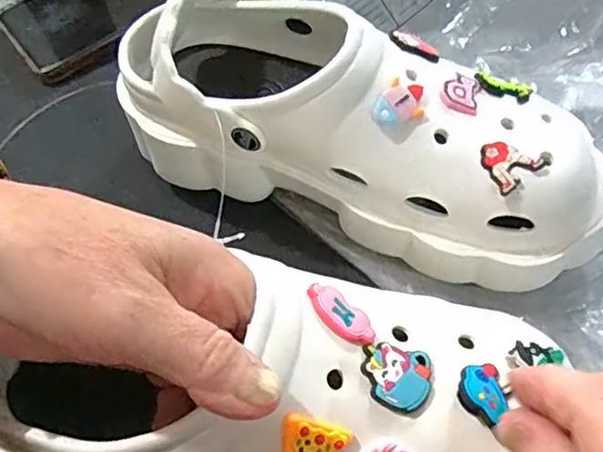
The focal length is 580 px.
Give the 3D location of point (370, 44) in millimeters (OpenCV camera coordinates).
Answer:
(32, -83, 267)

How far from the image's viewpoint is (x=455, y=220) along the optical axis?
0.278 meters

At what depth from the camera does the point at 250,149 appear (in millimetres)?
296

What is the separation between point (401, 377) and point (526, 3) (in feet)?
0.956

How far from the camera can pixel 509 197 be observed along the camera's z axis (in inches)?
10.35

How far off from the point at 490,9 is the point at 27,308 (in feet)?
1.115

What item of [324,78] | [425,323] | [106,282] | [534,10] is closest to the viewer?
[106,282]

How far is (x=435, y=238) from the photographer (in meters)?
0.288

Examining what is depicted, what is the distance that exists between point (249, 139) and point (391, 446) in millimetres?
156

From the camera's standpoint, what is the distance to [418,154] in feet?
0.879

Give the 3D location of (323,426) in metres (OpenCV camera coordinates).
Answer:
(0.008, 0.069, 0.201)

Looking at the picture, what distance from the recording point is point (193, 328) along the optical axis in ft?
0.584

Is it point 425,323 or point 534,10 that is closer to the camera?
point 425,323

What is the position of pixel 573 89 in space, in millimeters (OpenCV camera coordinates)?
(172, -86, 366)

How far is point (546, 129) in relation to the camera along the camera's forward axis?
0.910ft

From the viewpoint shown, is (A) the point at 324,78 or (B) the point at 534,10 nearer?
(A) the point at 324,78

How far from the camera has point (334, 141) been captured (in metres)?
0.270

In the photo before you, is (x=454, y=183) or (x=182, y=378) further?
(x=454, y=183)

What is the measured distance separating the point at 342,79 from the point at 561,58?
0.733 ft

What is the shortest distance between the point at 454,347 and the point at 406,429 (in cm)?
3.7

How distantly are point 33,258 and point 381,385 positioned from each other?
0.123 metres

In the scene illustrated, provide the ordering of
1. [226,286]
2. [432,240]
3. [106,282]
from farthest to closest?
[432,240]
[226,286]
[106,282]

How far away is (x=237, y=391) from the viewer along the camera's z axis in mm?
179
